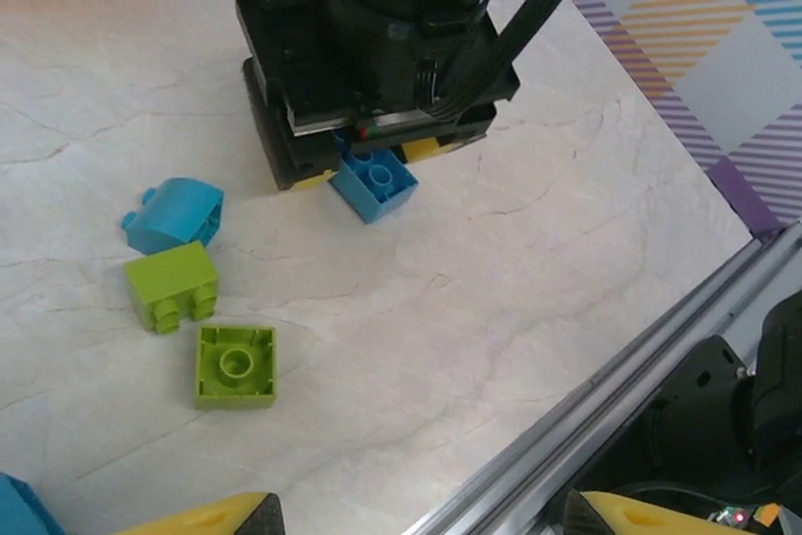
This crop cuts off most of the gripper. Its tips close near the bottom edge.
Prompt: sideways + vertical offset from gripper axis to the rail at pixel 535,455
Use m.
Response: 0.062 m right, 0.117 m down

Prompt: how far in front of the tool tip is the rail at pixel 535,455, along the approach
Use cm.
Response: 15.5 cm

